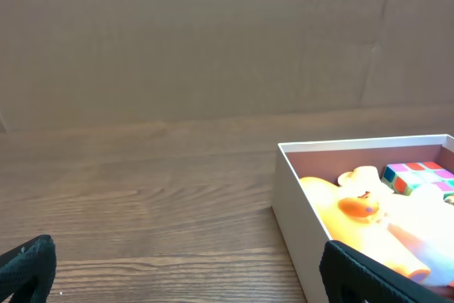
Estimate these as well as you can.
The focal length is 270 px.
What lateral offset separates the container at (289,202) from the gripper's fingertips?
A. 4.1 in to the left
B. 4.1 in to the right
Answer: B
